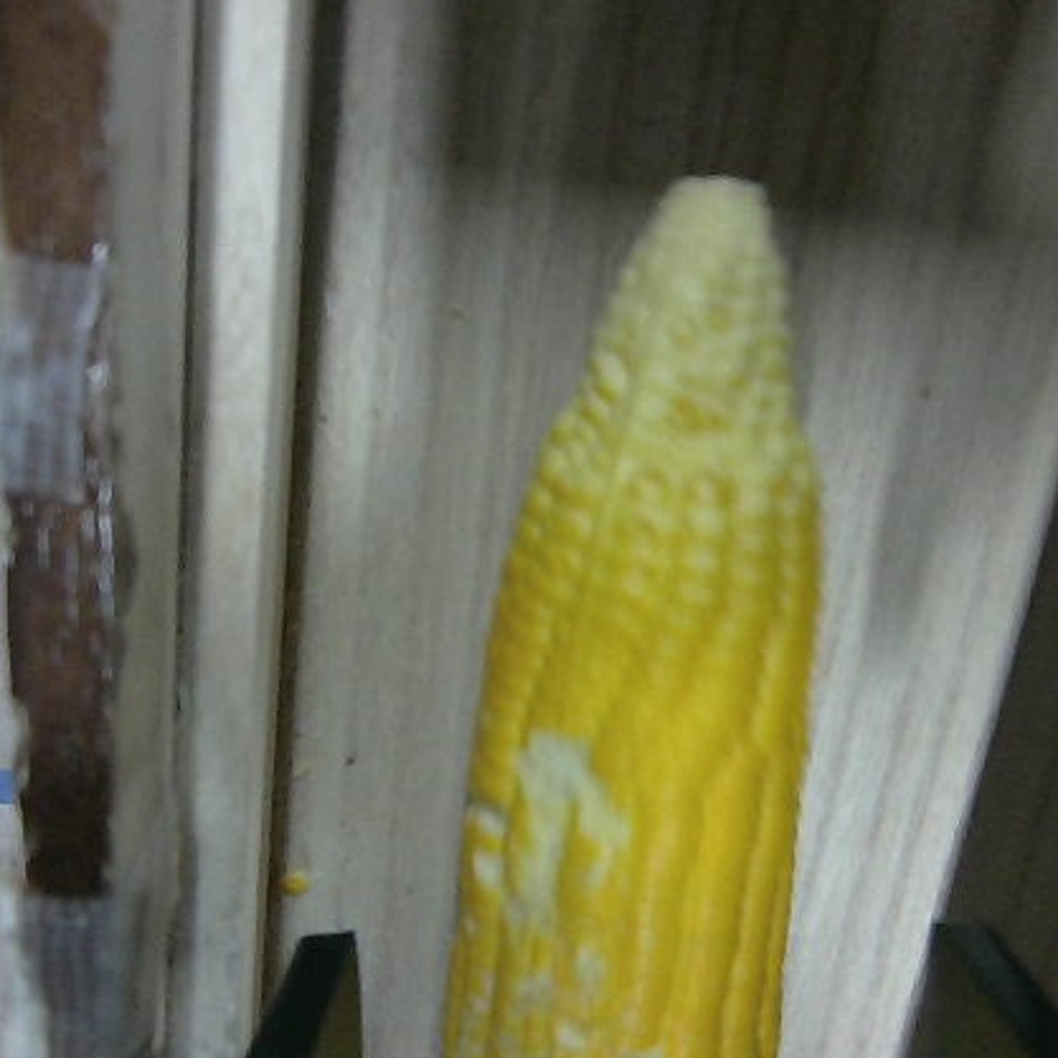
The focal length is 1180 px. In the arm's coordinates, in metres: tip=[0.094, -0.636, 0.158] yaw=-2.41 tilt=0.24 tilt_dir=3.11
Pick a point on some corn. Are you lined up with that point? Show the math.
Corn: at (638, 762)
Spot straight below the gripper: (638, 974)
Error right in the picture ≈ -0.002 m
Error up in the picture ≈ 0.037 m
Picture right, in the arm's axes = (cos(yaw), sin(yaw)) = (cos(-2.41), sin(-2.41)) = (-0.744, -0.668)
Picture up, in the arm's axes = (-sin(yaw), cos(yaw)) = (0.668, -0.744)
Move = error right × picture right + error up × picture up = -0.002 × (-0.744, -0.668) + 0.037 × (0.668, -0.744) = (0.026, -0.026) m
Target = tip + move = (0.094, -0.636) + (0.026, -0.026) = (0.120, -0.662) m
Length of the move = √(0.026² + (-0.026)²) = 0.037 m
Lined up (within 0.02 m)? 0.037 ≥ 0.02, so no
